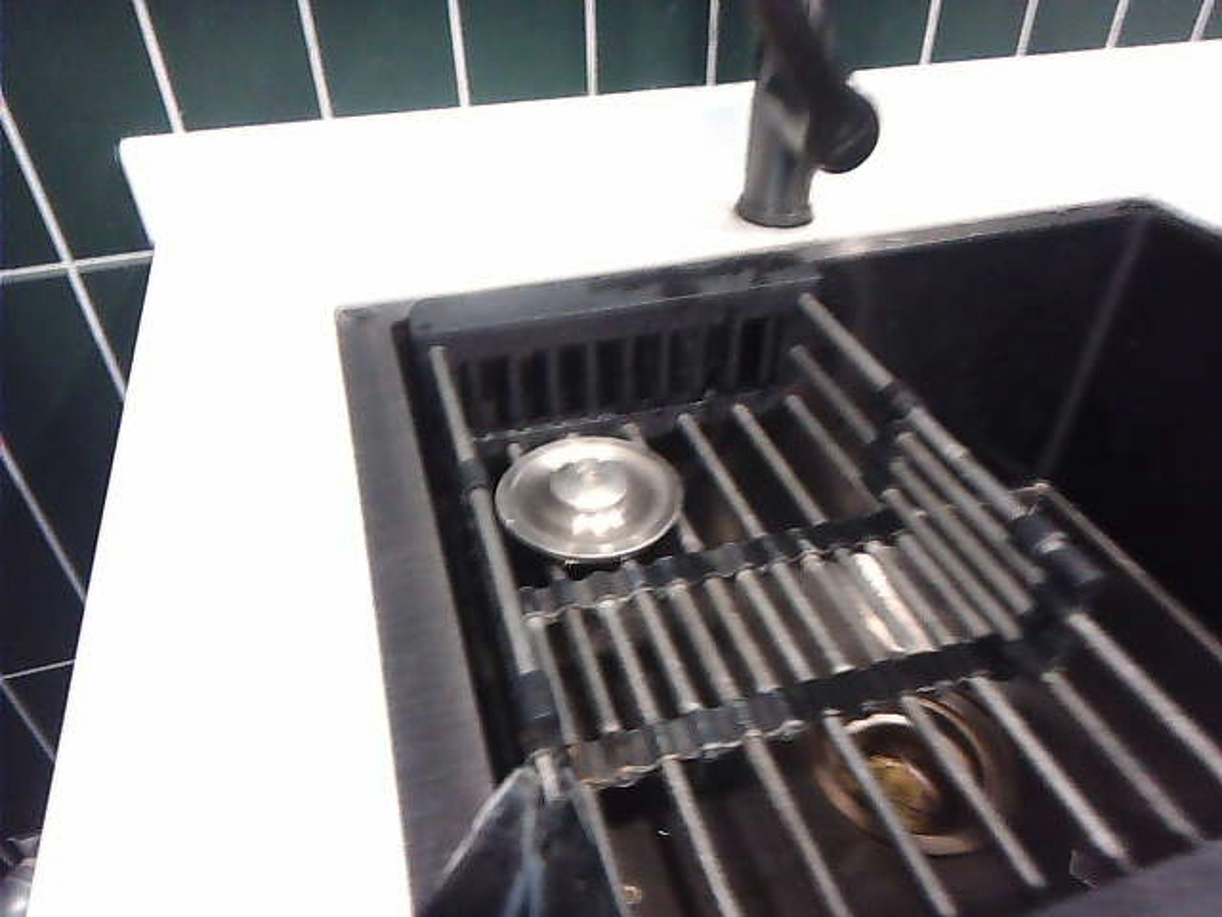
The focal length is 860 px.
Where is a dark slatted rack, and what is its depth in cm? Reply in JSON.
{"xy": [655, 667], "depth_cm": 35.4}
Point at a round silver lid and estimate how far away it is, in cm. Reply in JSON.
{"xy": [583, 497], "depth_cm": 39.1}
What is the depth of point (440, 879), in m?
0.204
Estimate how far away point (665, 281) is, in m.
0.442
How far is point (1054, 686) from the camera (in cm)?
31.6
